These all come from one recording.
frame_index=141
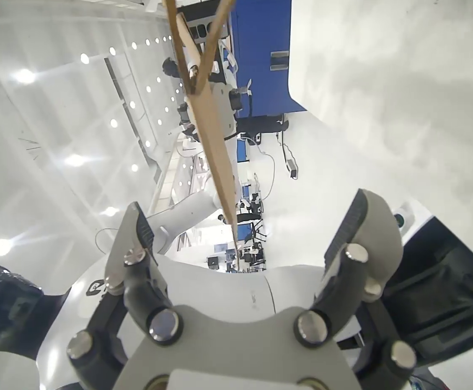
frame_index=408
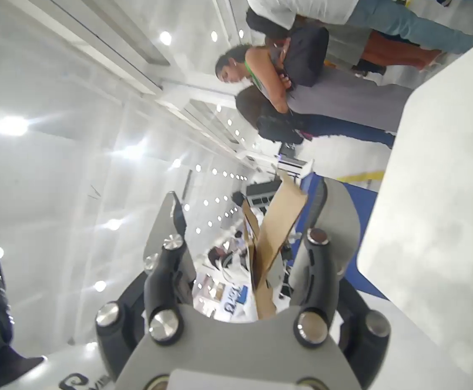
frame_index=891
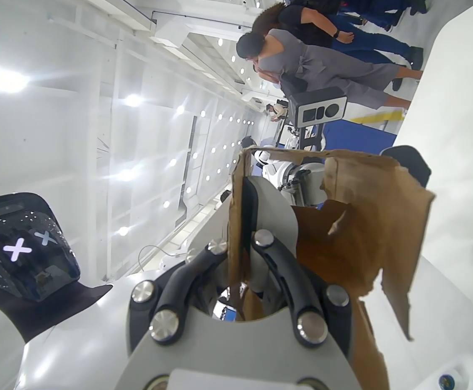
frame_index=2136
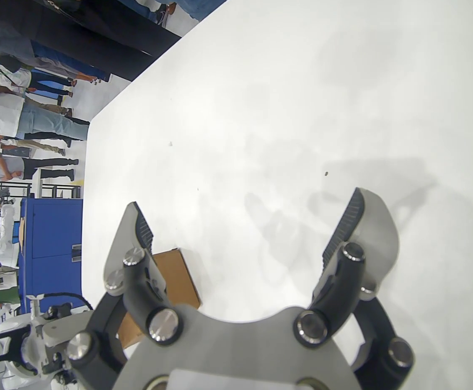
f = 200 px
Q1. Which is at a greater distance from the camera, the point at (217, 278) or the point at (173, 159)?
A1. the point at (173, 159)

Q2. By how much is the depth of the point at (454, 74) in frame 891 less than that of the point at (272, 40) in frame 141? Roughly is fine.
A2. 614 millimetres

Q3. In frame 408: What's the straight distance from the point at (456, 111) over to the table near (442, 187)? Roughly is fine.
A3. approximately 176 millimetres

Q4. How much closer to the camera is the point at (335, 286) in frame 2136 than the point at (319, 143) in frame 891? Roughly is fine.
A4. 235 millimetres

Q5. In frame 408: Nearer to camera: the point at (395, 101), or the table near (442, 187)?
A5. the table near (442, 187)

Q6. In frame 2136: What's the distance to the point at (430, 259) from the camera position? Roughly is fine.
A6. approximately 126 millimetres

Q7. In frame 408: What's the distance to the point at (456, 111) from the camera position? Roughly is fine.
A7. approximately 399 millimetres

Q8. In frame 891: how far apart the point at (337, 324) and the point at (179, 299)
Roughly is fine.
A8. approximately 50 millimetres

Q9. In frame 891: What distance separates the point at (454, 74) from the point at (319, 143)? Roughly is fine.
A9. approximately 479 millimetres

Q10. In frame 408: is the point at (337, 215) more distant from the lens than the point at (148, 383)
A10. yes

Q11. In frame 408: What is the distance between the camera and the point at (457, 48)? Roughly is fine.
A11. approximately 960 millimetres

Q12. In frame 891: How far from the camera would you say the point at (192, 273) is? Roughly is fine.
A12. approximately 75 millimetres

